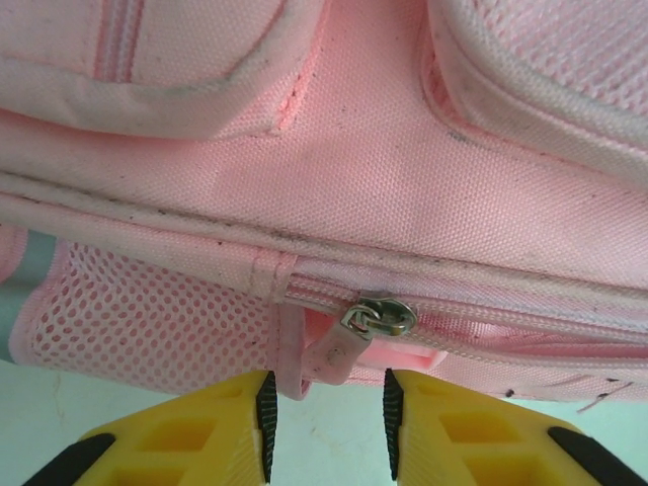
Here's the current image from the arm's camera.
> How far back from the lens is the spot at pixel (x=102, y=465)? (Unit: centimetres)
Around 5.6 cm
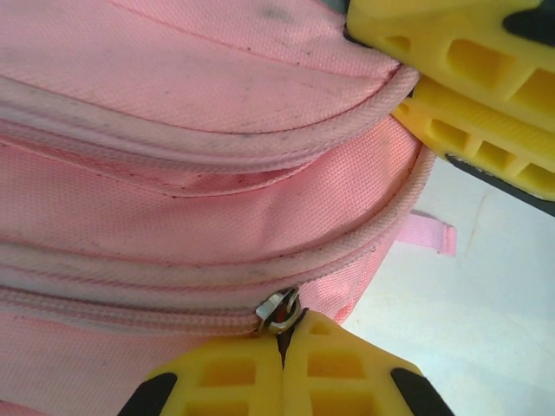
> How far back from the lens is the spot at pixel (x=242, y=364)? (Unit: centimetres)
Around 7.0 cm
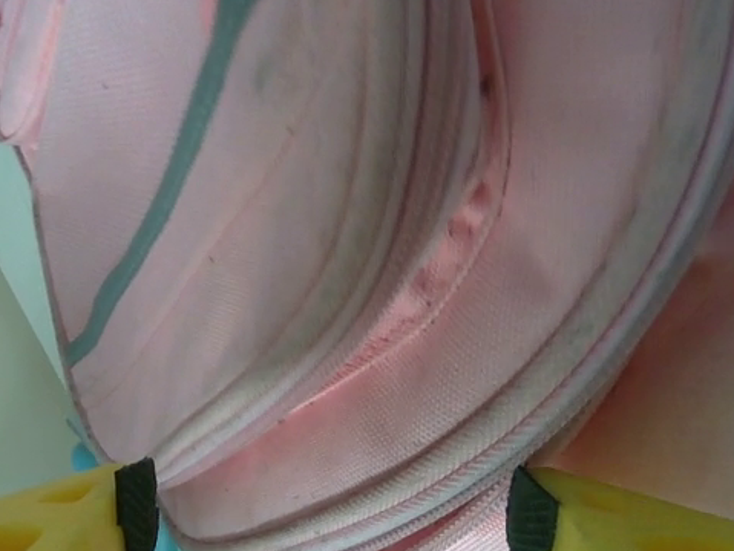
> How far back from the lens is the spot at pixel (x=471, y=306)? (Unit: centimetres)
Around 10.0 cm
